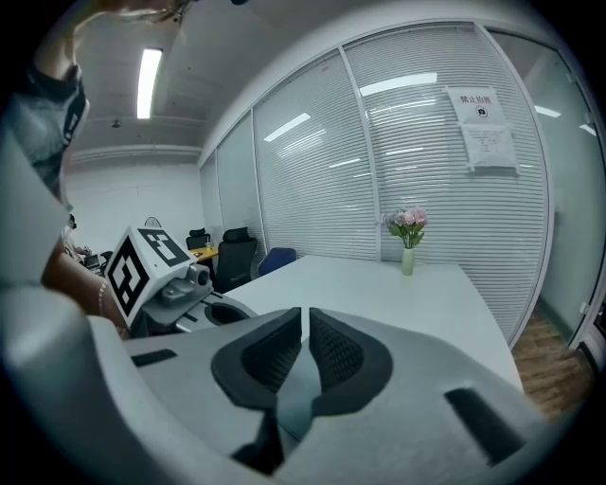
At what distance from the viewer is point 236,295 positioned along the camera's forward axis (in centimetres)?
59.6

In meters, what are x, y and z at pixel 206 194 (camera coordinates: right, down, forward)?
(-1.921, -0.881, 2.416)

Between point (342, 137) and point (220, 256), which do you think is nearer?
point (342, 137)

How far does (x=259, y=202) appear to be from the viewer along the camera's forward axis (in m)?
1.397

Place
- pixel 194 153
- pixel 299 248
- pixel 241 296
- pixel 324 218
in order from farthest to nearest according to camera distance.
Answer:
pixel 194 153, pixel 299 248, pixel 324 218, pixel 241 296

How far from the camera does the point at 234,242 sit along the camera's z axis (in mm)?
1528

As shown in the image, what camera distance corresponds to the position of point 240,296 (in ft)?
1.890

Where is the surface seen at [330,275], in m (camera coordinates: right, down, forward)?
(0.134, 0.183, 0.717)

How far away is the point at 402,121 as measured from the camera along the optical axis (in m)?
0.563

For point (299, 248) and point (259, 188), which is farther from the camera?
point (259, 188)

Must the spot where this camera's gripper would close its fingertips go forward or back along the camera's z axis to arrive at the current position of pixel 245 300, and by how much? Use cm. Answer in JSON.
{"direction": "forward", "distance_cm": 43.4}

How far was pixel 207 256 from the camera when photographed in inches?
59.80

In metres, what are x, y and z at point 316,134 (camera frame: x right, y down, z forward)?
(0.085, -0.762, 0.894)

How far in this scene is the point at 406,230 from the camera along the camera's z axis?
1.816 ft

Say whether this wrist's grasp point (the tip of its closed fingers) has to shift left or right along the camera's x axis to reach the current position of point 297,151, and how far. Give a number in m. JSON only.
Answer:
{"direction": "left", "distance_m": 0.049}

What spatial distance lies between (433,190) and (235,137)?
83.30 inches

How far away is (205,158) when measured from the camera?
7.236ft

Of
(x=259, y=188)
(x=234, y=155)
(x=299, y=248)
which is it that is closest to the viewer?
(x=299, y=248)

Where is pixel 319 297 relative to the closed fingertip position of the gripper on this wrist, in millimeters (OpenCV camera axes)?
(63, 170, 414)

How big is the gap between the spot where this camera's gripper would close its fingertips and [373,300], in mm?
451

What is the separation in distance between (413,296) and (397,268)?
282 millimetres

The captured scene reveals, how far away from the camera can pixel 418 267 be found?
0.621 meters

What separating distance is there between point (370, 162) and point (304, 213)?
0.591 metres

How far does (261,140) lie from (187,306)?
5.182 feet

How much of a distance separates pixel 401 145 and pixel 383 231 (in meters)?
0.504

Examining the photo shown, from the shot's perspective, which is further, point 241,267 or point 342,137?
point 241,267

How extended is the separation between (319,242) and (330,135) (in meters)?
0.768
